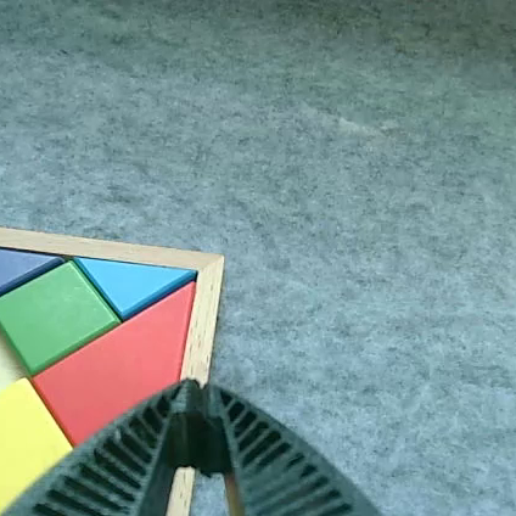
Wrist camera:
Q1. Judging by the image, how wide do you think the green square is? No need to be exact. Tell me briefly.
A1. I'd say 34mm.

